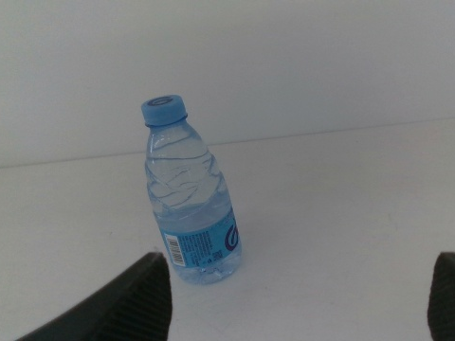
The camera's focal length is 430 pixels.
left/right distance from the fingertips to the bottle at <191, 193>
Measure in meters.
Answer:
0.076 meters left.
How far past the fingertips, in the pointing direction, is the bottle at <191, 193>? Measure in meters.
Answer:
~0.214 meters.
